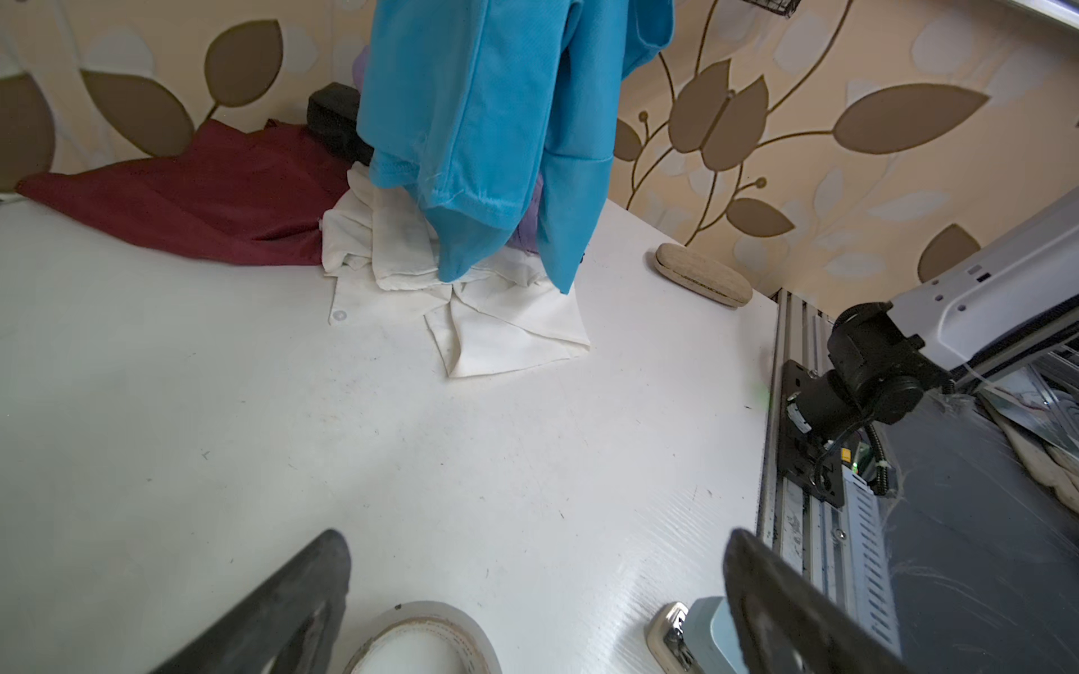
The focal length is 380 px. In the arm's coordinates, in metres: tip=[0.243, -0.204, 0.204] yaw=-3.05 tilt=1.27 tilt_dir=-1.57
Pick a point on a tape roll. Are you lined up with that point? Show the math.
Tape roll: pixel (426, 611)
Spot straight below the gripper: (443, 662)
Offset right in the picture ≈ -0.017 m
Offset up in the picture ≈ 0.016 m
Picture right, in the arm's axes = (cos(yaw), sin(yaw)) = (cos(-3.05), sin(-3.05)) = (-0.996, -0.091)
Picture up, in the arm's axes = (-sin(yaw), cos(yaw)) = (0.091, -0.996)
Move = offset right * picture right + offset up * picture up = -0.017 * (-0.996, -0.091) + 0.016 * (0.091, -0.996) = (0.018, -0.014) m
Goal = tip + move = (0.243, -0.204) + (0.018, -0.014) = (0.261, -0.218) m
Distance to move = sqrt(0.018^2 + (-0.014)^2) = 0.023 m
Lined up (within 0.02 m)? 0.023 >= 0.02, so no
